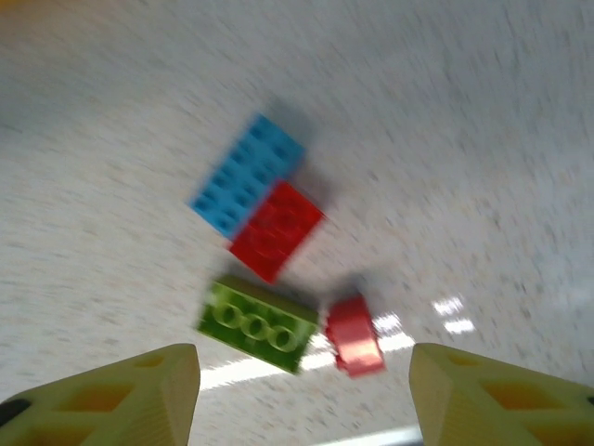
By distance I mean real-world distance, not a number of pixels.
* **the spot at [137, 195] to the spot at [245, 328] straight line:** 10 centimetres.
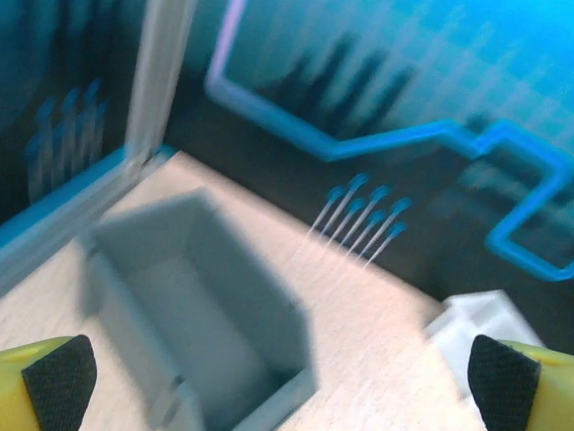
* **the spot at [151, 103] to the spot at [347, 232] straight line:** 37 centimetres.
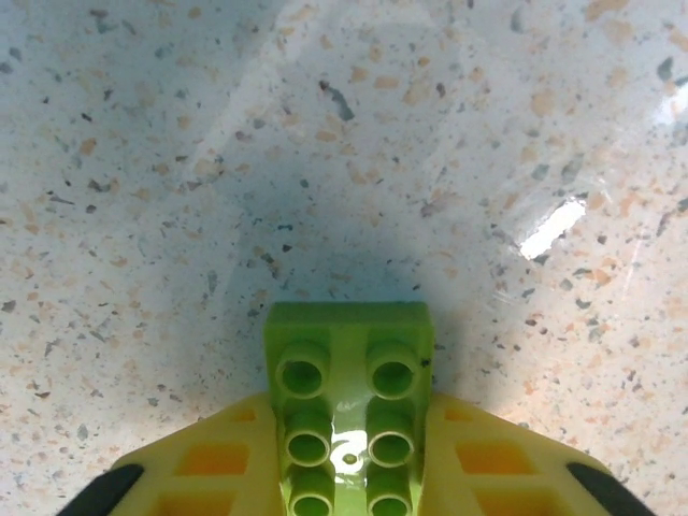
* **the spot at [146, 309] to the spot at [153, 159] straight line:** 3 centimetres.
